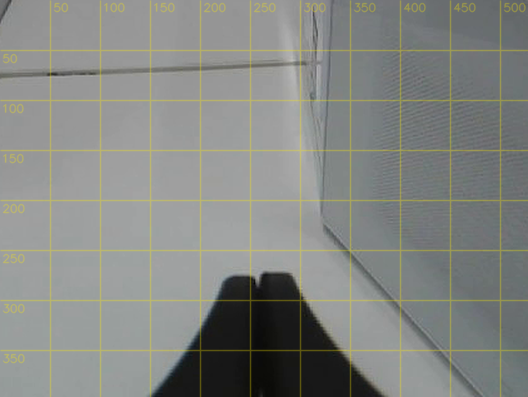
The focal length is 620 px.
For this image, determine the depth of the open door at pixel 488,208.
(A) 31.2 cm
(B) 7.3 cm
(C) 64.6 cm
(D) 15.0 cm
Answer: (A)
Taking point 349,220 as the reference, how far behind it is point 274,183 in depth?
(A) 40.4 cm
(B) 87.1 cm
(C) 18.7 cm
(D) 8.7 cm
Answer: (D)
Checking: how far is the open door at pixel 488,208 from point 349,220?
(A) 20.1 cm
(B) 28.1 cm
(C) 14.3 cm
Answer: (C)
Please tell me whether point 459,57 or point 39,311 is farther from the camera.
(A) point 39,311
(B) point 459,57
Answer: (A)
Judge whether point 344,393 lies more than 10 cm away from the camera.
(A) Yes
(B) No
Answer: (B)
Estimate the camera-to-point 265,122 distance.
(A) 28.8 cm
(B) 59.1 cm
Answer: (B)
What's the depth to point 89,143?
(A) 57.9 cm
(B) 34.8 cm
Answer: (A)
